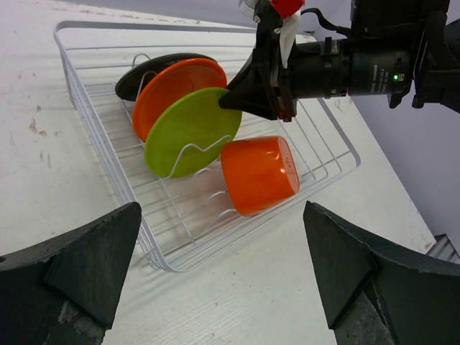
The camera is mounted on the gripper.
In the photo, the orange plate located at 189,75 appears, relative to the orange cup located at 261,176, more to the left.
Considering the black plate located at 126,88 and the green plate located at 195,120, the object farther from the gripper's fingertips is the black plate.
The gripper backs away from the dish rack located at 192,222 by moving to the right.
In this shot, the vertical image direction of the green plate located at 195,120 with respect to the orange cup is up.
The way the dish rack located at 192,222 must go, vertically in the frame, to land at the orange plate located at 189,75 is up.
